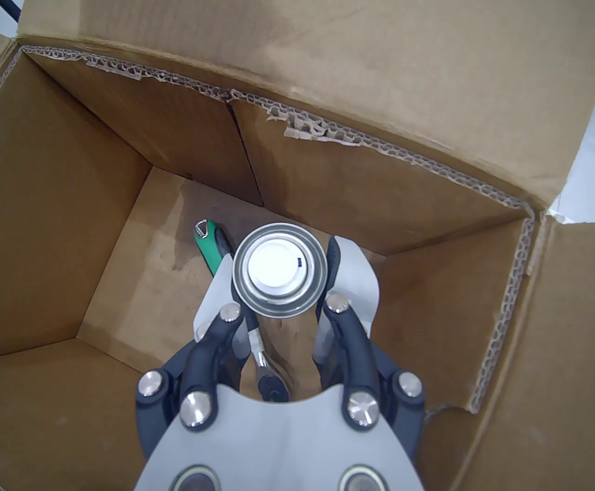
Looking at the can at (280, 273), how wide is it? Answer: I'd estimate 4.0 centimeters.
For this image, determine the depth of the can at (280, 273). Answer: Maybe 8.8 centimeters.
